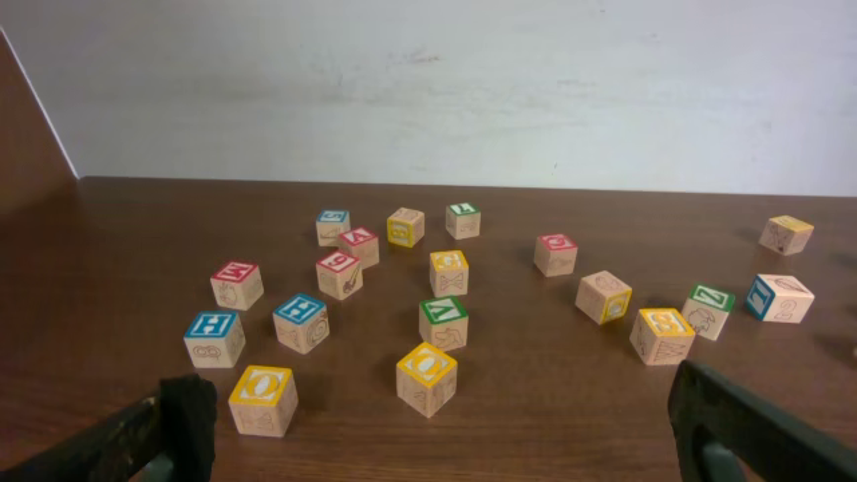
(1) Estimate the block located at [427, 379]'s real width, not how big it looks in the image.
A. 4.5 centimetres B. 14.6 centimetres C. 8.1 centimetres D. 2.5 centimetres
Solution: A
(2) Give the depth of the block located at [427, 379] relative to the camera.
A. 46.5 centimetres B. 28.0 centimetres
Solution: B
